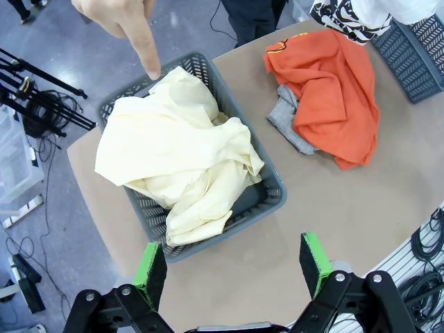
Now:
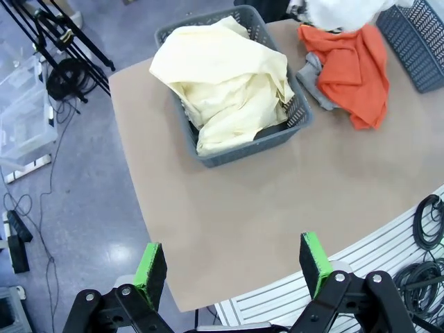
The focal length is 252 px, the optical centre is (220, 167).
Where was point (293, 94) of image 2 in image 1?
[262, 164]
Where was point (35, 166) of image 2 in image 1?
[29, 208]
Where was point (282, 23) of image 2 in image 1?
[246, 48]
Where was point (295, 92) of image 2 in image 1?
[264, 162]
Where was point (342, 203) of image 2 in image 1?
[331, 254]
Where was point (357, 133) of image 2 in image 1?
[344, 173]
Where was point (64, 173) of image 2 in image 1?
[57, 212]
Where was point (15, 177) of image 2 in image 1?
[12, 222]
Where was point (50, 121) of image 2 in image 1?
[33, 162]
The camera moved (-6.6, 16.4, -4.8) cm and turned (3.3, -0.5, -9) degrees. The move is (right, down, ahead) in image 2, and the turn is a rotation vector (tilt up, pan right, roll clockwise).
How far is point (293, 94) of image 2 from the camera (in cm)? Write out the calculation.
Same point in image 1: (262, 164)
Lens distortion: too large to triangulate
Estimated depth ≈ 44.0 cm
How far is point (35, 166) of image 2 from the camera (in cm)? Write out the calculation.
Same point in image 1: (29, 208)
Lens distortion: too large to triangulate
Estimated depth ≈ 142.2 cm
